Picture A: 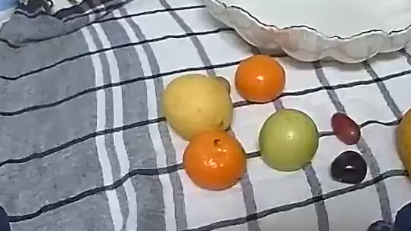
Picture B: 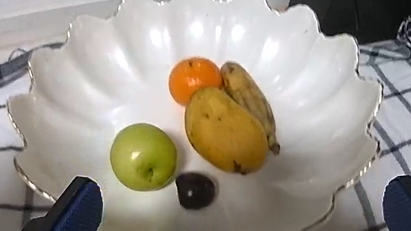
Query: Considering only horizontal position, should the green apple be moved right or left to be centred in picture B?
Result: right
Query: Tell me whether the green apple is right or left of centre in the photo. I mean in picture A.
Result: right
